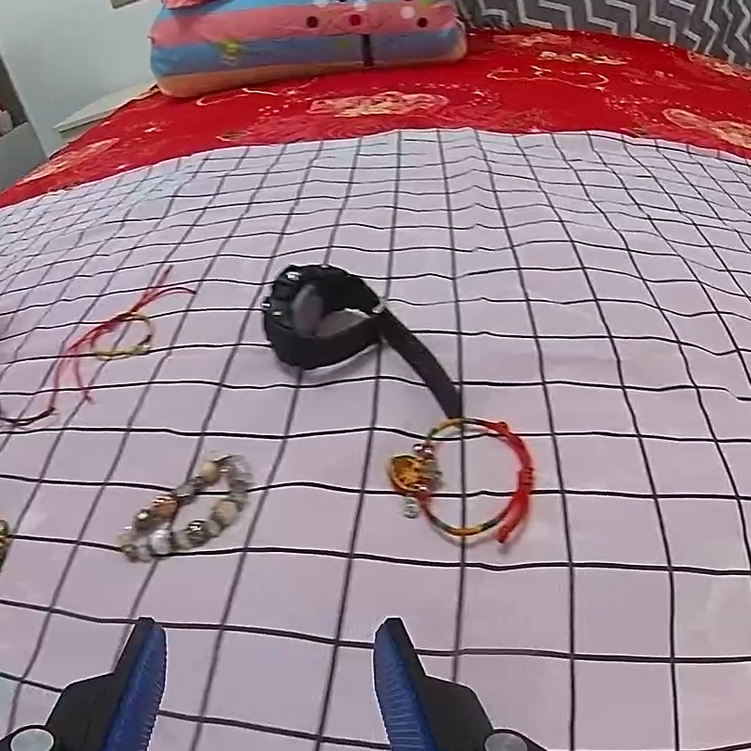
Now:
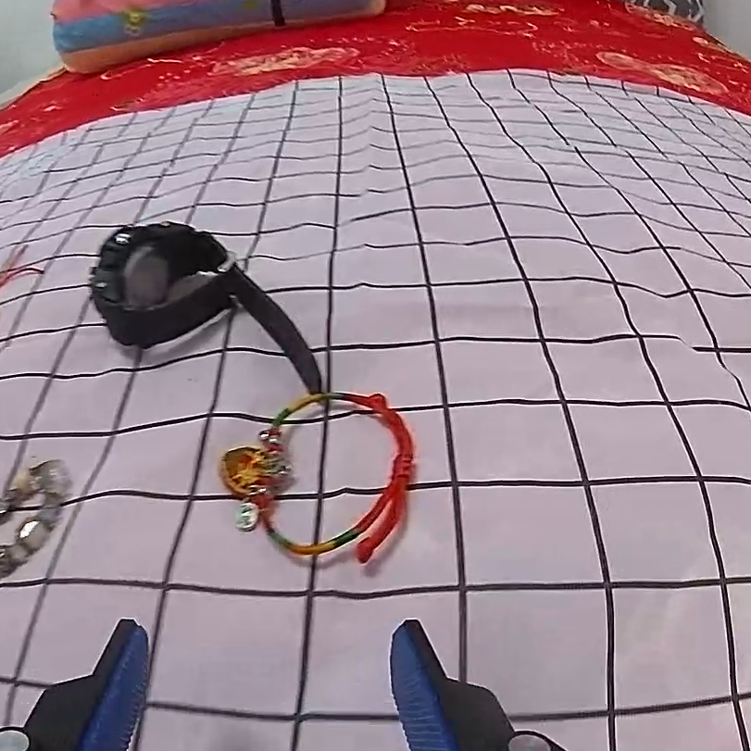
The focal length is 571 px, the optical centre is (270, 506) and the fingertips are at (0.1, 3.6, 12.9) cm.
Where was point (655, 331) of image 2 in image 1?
[708, 383]
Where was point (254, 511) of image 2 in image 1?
[416, 503]
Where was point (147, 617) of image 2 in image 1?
[336, 579]
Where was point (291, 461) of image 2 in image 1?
[440, 468]
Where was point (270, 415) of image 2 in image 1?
[421, 432]
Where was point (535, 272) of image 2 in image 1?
[617, 331]
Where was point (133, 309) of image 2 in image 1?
[304, 337]
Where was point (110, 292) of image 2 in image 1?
[285, 320]
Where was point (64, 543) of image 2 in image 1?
[256, 520]
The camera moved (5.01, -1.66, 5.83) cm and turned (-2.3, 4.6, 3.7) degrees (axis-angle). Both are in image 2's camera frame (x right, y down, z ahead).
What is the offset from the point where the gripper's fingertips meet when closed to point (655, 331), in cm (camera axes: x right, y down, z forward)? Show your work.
In image 1: (708, 383)
Lens distortion: too large to triangulate
Estimated depth ≈ 20.6 cm
Right of the camera ≈ 17.4 cm
Down from the camera ≈ -7.9 cm
Offset = (right, down, depth) − fingertips = (17.4, -7.9, 20.6) − (0.1, 3.6, 12.9) = (17.3, -11.5, 7.7) cm
Would the fingertips close on that exact spot? no
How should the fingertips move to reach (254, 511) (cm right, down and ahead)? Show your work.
In image 1: (416, 503)
Lens distortion: small
Without the rotation = (416, 503) rotated by (2.3, -4.6, -3.7) degrees = (367, 473)
Shift in x = 367 − 254 = 113 px
Pixels from centre = 367 − 270 = 97 px
Depth = (focal length × move right − pixels from centre × move ahead) ÷ shift = (571 × 5.01 − 97 × 5.83) ÷ 113 = (2860.71 − 565.51) ÷ 113 = 2295.2 ÷ 113 = 20.3 cm
Right of the camera = (x − centre x) × depth ÷ focal length = (254 − 270) × 20.3 ÷ 571 = -0.6 cm
Down from the camera = (y − centre y) × depth ÷ focal length = (511 − 506) × 20.3 ÷ 571 = 0.2 cm
Offset = (right, down, depth) − fingertips = (-0.6, 0.2, 20.3) − (0.1, 3.6, 12.9) = (-0.7, -3.4, 7.4) cm
Would the fingertips close on that exact spot? no
